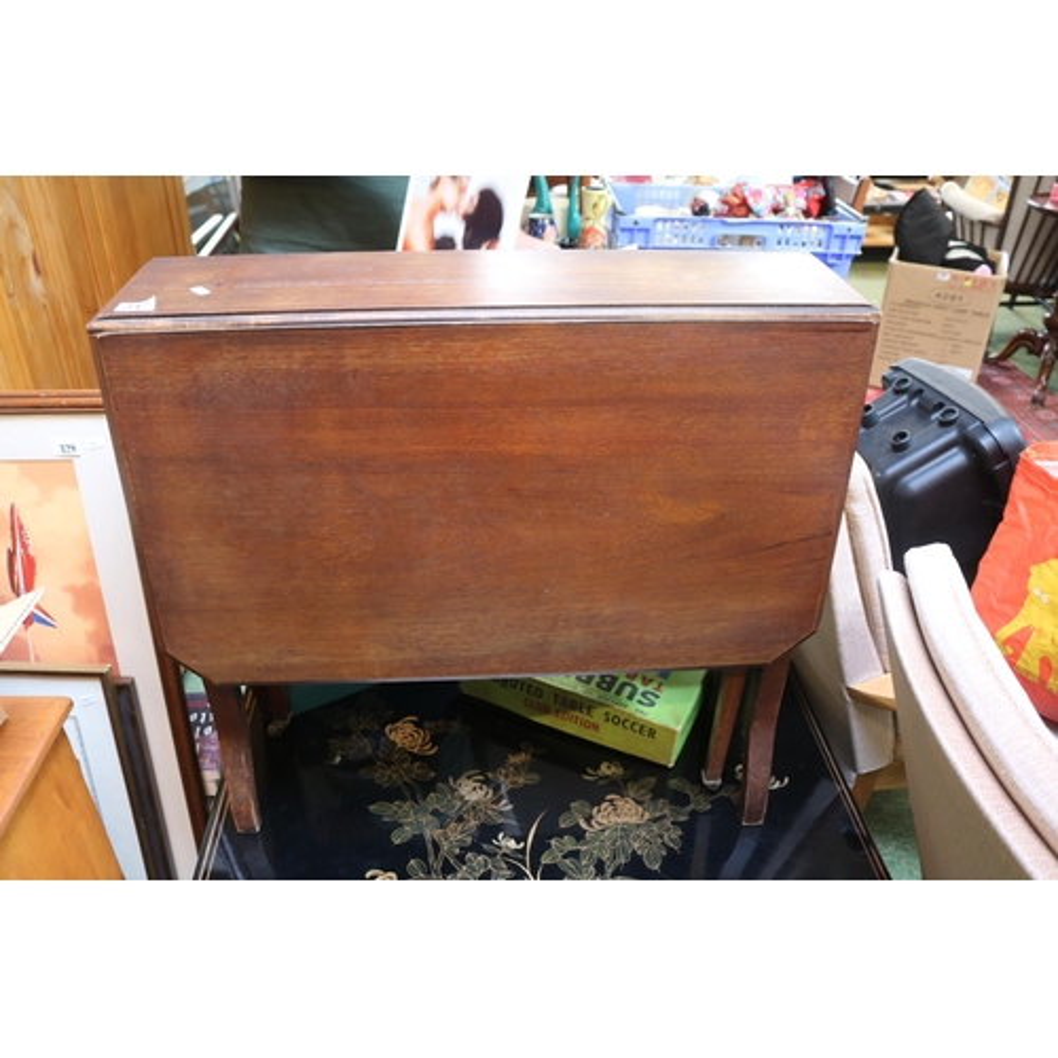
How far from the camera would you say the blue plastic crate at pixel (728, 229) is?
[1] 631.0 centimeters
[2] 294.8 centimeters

[2]

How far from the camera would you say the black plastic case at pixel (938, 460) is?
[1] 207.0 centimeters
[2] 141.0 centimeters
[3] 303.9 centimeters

[1]

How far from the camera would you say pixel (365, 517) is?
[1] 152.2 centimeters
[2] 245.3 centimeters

[1]

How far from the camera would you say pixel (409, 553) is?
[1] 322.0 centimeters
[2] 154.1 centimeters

[2]

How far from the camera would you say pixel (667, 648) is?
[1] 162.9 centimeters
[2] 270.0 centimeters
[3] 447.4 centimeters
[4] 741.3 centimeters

[1]

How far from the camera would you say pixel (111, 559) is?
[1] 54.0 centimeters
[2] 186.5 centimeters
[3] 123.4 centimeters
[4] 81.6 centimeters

[2]

